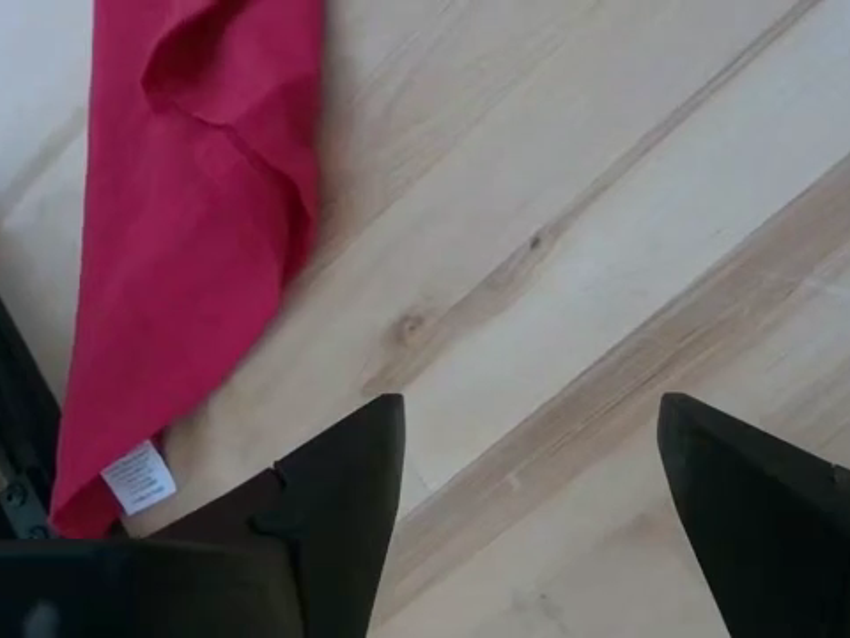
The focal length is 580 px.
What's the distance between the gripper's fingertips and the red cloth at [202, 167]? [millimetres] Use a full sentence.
The red cloth at [202, 167] sits 168 mm from the gripper's fingertips.
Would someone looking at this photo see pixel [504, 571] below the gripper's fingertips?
Yes.
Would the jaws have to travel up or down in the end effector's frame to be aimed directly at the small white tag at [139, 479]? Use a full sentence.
For pointing at the small white tag at [139, 479], the required vertical shift in the gripper's frame is down.
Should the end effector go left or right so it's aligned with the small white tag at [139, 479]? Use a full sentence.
The side of the gripper that the small white tag at [139, 479] is on is the left.
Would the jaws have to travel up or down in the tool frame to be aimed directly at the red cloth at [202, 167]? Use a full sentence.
To aim directly at the red cloth at [202, 167], the end effector must shift, in its own frame, up.
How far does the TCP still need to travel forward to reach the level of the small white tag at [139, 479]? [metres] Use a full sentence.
The gripper's remaining advance to be level with the small white tag at [139, 479] is 0.110 m.
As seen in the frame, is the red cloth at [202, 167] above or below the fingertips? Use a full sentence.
In the frame, the red cloth at [202, 167] is above the fingertips.
